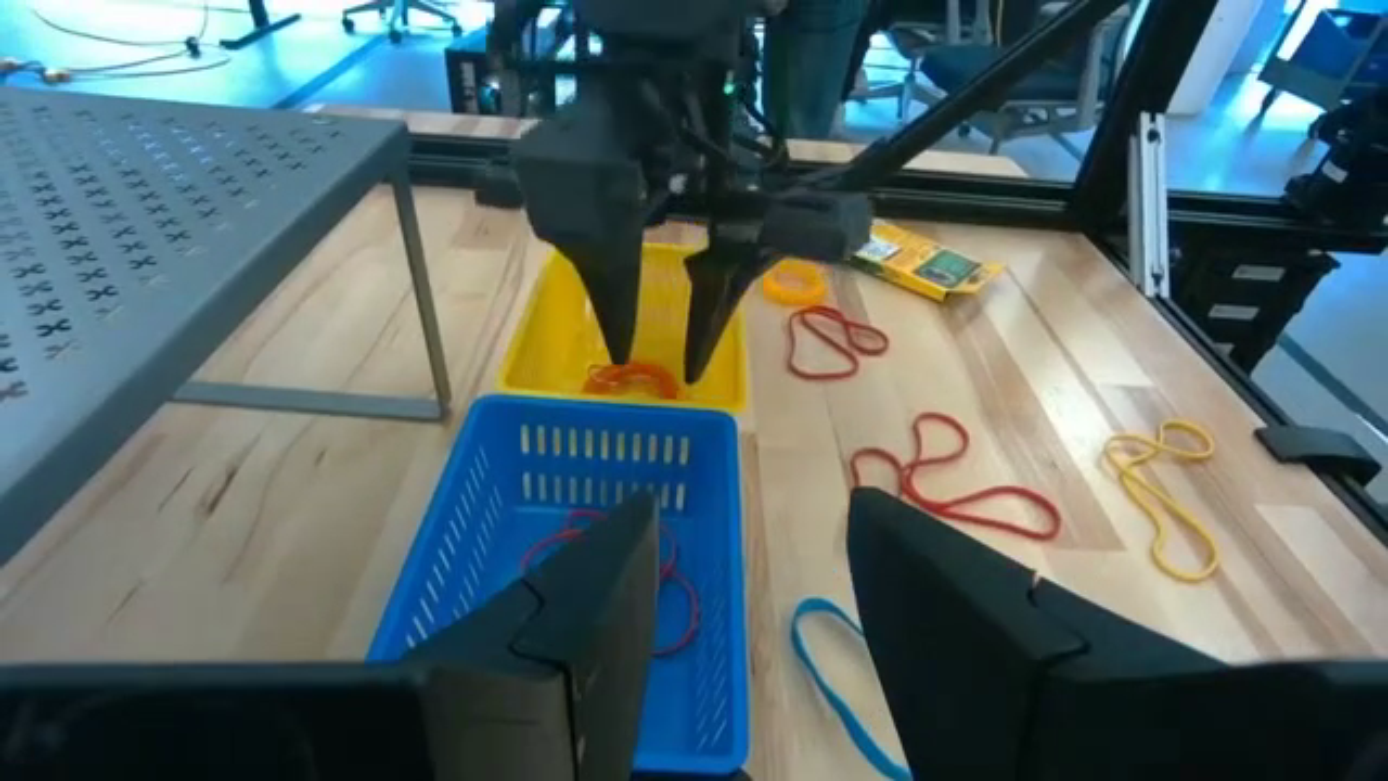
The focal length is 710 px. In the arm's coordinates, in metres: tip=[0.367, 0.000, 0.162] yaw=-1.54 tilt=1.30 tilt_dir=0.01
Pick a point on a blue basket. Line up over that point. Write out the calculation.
Blue basket: pixel (551, 456)
Where the gripper would land: below the picture
Offset right in the picture ≈ -0.068 m
Offset up in the picture ≈ 0.164 m
Picture right, in the arm's axes = (cos(yaw), sin(yaw)) = (cos(-1.54), sin(-1.54)) = (0.031, -1.000)
Picture up, in the arm's axes = (-sin(yaw), cos(yaw)) = (1.000, 0.031)
Move = offset right × picture right + offset up × picture up = -0.068 × (0.031, -1.000) + 0.164 × (1.000, 0.031) = (0.162, 0.073) m
Goal = tip + move = (0.367, 0.000) + (0.162, 0.073) = (0.529, 0.073) m
Distance to move = √(0.162² + 0.073²) = 0.178 m
Lined up before the move (within 0.02 m)? 0.178 ≥ 0.02, so no
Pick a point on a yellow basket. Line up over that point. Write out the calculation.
Yellow basket: pixel (556, 350)
Where the gripper would land: below the picture
Offset right in the picture ≈ -0.082 m
Offset up in the picture ≈ 0.261 m
Picture right, in the arm's axes = (cos(yaw), sin(yaw)) = (cos(-1.54), sin(-1.54)) = (0.031, -1.000)
Picture up, in the arm's axes = (-sin(yaw), cos(yaw)) = (1.000, 0.031)
Move = offset right × picture right + offset up × picture up = -0.082 × (0.031, -1.000) + 0.261 × (1.000, 0.031) = (0.258, 0.090) m
Goal = tip + move = (0.367, 0.000) + (0.258, 0.090) = (0.625, 0.090) m
Distance to move = √(0.258² + 0.090²) = 0.273 m
Lined up before the move (within 0.02 m)? 0.273 ≥ 0.02, so no
